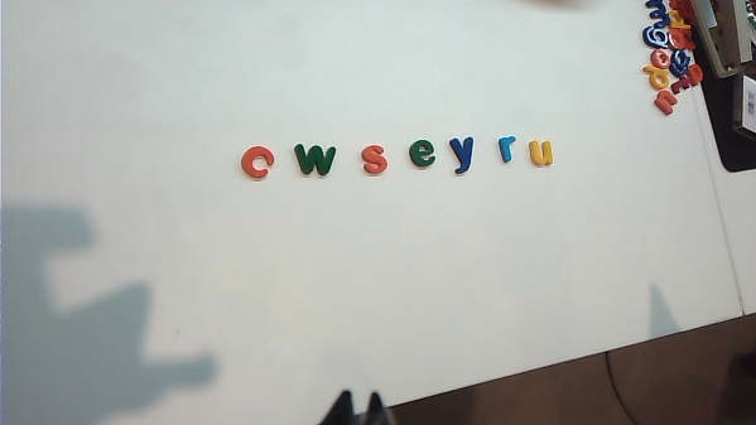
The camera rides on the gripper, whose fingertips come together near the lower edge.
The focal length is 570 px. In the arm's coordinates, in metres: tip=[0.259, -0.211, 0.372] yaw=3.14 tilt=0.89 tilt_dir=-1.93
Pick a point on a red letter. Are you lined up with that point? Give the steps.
Red letter: at (256, 151)
Spot straight below the gripper: (199, 374)
Gap right in the picture ≈ 0.019 m
Gap up in the picture ≈ 0.163 m
Picture right, in the arm's axes = (cos(yaw), sin(yaw)) = (cos(3.14), sin(3.14)) = (-1.000, 0.002)
Picture up, in the arm's axes = (-sin(yaw), cos(yaw)) = (-0.002, -1.000)
Move = gap right × picture right + gap up × picture up = 0.019 × (-1.000, 0.002) + 0.163 × (-0.002, -1.000) = (-0.019, -0.163) m
Target = tip + move = (0.259, -0.211) + (-0.019, -0.163) = (0.240, -0.374) m
Distance to move = √((-0.019)² + (-0.163)²) = 0.164 m
Lined up (within 0.02 m)? 0.164 ≥ 0.02, so no
